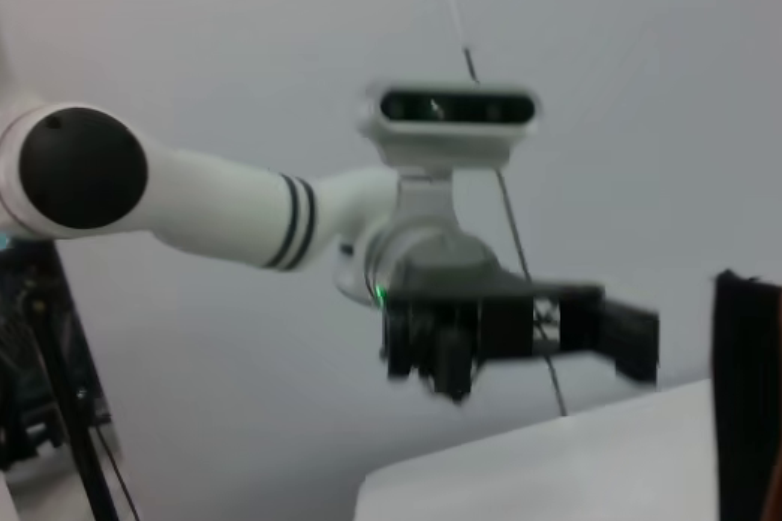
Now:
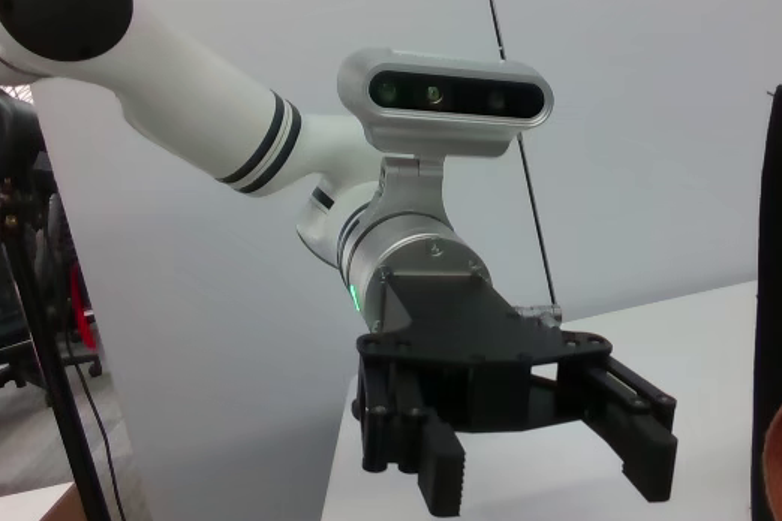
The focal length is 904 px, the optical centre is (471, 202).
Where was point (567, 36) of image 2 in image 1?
[556, 133]
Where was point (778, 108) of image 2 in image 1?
[720, 291]
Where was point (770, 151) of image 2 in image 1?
[717, 329]
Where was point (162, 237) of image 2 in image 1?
[174, 345]
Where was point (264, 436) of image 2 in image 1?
out of view
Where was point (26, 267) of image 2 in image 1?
[53, 344]
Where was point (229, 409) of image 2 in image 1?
[245, 510]
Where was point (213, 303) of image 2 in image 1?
[225, 407]
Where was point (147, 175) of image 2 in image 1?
[158, 287]
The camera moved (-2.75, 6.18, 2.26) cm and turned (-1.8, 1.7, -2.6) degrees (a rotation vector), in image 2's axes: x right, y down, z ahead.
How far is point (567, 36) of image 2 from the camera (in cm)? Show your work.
Same point in image 1: (556, 133)
Lens distortion: small
Corrected for the turn = (556, 133) rotated by (1.8, -1.7, 2.6) degrees = (533, 108)
Shift in y = 108 − 36 = 72 px
Pixels from centre = 108 − 202 = -94 px
Depth = (focal length × move down − pixels from centre × move ahead) ÷ shift = (904 × 6.18 − (-94) × 2.26) ÷ 72 = (5586.72 − (-212.44)) ÷ 72 = 5799.16 ÷ 72 = 80.5 cm
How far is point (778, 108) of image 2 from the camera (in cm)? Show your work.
Same point in image 1: (720, 291)
Lens distortion: small
Corrected for the turn = (720, 291) rotated by (1.8, -1.7, 2.6) degrees = (687, 272)
Shift in y = 272 − 108 = 164 px
Pixels from centre = 272 − 202 = 70 px
Depth = (focal length × move down − pixels from centre × move ahead) ÷ shift = (904 × 6.18 − 70 × 2.26) ÷ 164 = (5586.72 − 158.2) ÷ 164 = 5428.52 ÷ 164 = 33.1 cm
